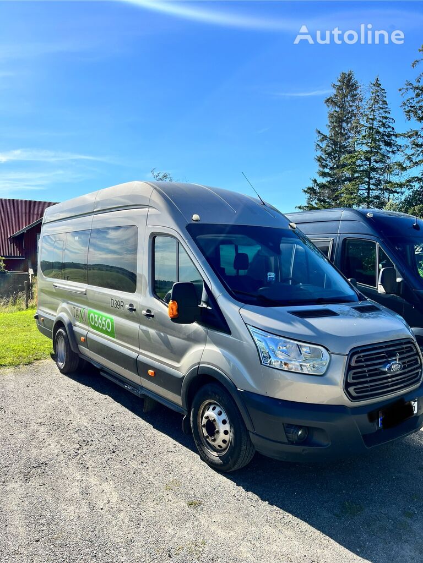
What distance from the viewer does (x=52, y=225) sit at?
25.4ft

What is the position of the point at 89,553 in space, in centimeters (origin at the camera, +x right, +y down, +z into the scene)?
(-78, 175, 278)

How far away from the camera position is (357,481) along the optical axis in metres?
3.69

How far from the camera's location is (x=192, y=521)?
10.2 feet

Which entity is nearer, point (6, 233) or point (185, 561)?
point (185, 561)

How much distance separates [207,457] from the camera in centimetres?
386

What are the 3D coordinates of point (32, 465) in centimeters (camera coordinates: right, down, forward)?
(-163, 168, 394)

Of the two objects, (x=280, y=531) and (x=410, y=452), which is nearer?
(x=280, y=531)

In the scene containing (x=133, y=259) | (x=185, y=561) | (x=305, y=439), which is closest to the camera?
(x=185, y=561)

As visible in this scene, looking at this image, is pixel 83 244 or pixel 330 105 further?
pixel 330 105

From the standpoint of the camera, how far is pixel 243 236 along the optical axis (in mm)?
4340

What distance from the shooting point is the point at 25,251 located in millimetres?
36562

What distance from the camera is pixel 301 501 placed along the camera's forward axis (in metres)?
3.41

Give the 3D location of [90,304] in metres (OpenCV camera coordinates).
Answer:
(-1.66, 0.31, 5.93)

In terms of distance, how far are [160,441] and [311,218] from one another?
210 inches

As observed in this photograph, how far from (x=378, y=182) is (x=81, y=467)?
35.3 meters

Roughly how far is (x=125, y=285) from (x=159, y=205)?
1.09 metres

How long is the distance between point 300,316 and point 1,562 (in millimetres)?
2635

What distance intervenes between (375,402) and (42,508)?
8.80 ft

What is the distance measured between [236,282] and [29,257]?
118 ft

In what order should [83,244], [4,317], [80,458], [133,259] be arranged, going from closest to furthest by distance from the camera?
1. [80,458]
2. [133,259]
3. [83,244]
4. [4,317]

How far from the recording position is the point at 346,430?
3223 millimetres

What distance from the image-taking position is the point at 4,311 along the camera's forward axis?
54.1ft
